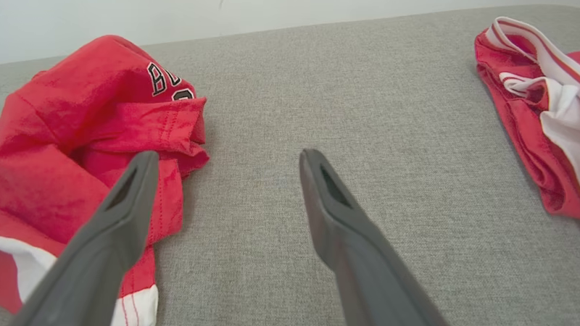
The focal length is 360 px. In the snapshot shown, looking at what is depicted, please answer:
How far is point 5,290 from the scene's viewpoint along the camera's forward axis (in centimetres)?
16.9

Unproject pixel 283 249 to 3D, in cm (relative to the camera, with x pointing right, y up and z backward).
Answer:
(-0.4, -4.7, -19.8)

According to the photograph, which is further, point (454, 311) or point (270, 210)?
point (270, 210)

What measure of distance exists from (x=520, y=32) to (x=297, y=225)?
218 millimetres

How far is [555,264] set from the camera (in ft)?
0.61

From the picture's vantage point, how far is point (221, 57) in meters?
0.37

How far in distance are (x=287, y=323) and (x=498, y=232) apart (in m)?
0.12

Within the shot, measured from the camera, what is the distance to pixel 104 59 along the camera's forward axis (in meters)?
0.20

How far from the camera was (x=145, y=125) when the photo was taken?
20.6 cm

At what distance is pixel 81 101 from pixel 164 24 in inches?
18.12

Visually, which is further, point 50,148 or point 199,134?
point 199,134

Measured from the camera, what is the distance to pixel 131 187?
88 mm

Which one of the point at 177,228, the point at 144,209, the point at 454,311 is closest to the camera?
the point at 144,209

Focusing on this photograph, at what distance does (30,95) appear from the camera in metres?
0.18

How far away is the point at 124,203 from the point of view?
82mm

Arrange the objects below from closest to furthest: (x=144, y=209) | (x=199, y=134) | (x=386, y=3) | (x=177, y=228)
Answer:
1. (x=144, y=209)
2. (x=177, y=228)
3. (x=199, y=134)
4. (x=386, y=3)

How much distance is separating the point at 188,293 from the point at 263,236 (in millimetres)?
51

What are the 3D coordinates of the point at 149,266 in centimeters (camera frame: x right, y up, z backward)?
(-7.4, -5.5, -18.2)

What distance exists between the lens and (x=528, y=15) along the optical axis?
0.42 meters

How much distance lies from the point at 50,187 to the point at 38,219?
1.9 centimetres

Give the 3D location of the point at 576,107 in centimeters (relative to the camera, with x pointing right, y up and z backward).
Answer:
(16.5, 3.2, -22.1)

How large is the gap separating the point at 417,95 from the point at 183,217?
0.20m

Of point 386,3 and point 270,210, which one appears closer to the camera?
point 270,210
